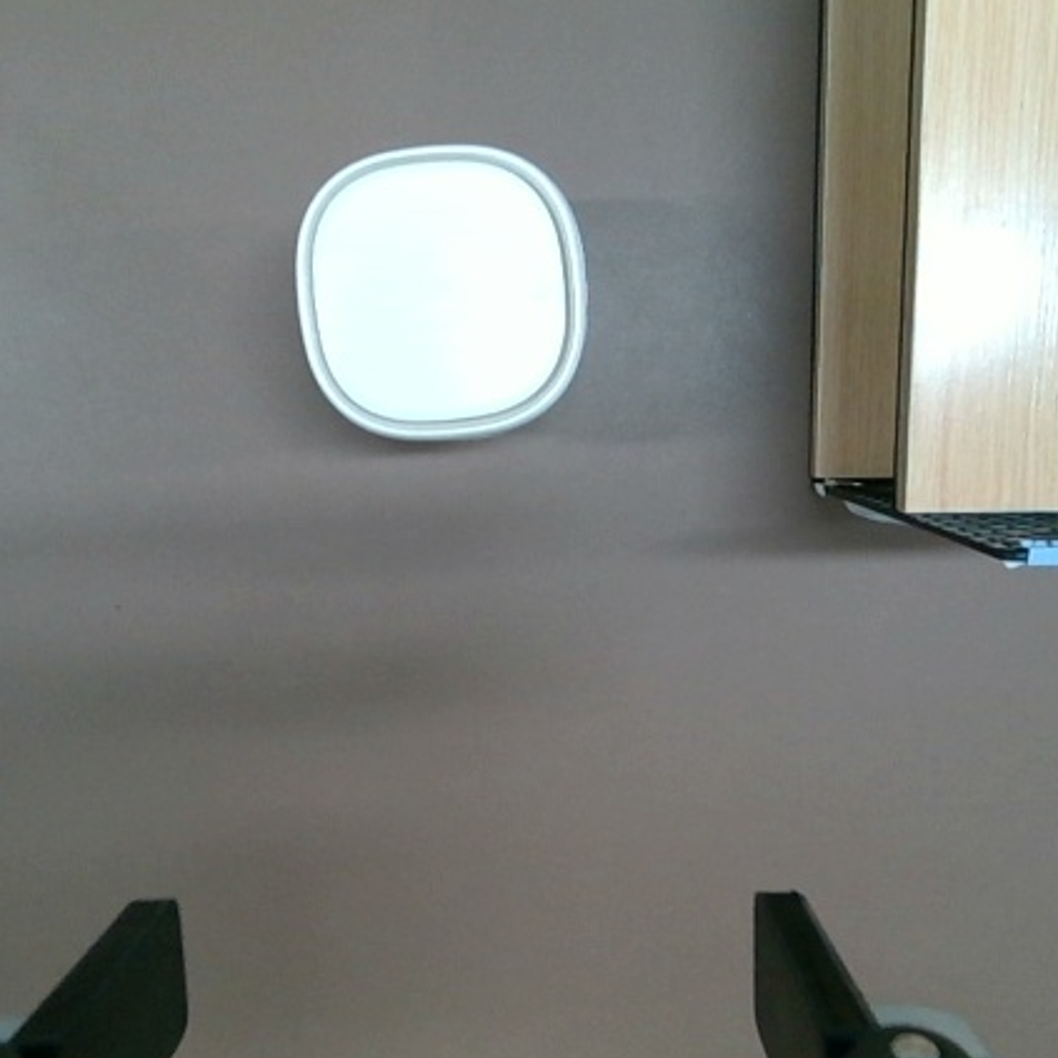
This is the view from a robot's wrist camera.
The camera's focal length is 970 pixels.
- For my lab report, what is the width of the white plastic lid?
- 13.0 centimetres.
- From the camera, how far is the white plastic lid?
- 43.8 centimetres.
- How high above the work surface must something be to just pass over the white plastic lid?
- 13.9 centimetres.
